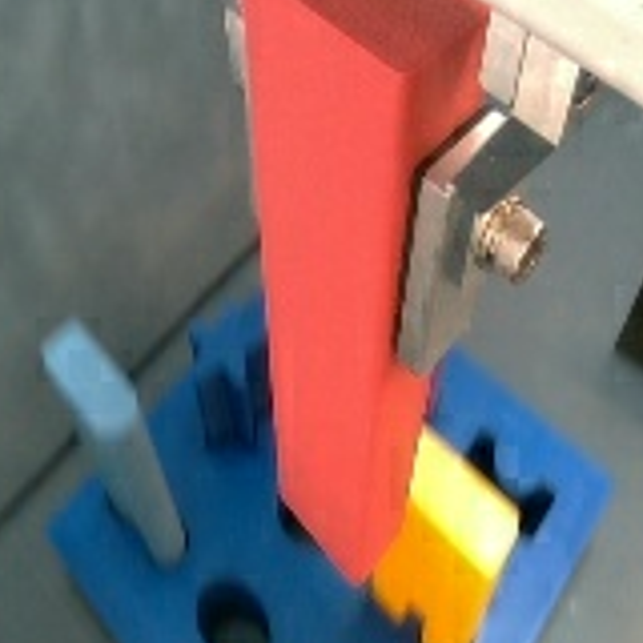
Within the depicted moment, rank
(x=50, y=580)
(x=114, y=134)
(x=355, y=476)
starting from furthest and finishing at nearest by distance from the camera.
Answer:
(x=114, y=134) → (x=50, y=580) → (x=355, y=476)

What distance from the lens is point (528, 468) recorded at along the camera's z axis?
1.165ft

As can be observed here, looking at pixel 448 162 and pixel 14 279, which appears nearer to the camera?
pixel 448 162

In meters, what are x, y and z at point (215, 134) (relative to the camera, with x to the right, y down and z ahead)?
(-0.081, -0.106, 0.486)

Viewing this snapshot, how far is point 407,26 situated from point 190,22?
1.320 feet

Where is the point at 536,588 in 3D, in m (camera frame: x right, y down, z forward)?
(0.112, 0.104, 0.321)

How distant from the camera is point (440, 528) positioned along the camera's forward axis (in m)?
0.235

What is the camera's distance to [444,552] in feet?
0.787

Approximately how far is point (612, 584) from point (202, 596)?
243 mm

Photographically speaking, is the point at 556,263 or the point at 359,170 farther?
the point at 556,263

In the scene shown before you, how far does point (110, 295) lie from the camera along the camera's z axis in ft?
1.439

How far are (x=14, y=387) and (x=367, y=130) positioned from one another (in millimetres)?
357

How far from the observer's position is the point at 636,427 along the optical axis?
1.391ft

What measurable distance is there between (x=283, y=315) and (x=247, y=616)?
229 mm

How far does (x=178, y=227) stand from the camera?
468mm

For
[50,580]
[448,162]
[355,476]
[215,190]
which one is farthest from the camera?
[215,190]

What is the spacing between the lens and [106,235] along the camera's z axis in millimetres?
438

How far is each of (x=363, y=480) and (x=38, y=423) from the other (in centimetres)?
30.4

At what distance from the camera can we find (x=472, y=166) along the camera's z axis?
11.5 cm

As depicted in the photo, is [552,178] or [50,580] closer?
[50,580]

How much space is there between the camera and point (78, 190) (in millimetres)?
427

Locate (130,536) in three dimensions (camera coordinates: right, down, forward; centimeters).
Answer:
(-10.5, 8.9, 33.9)

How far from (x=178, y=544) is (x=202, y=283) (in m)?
0.190
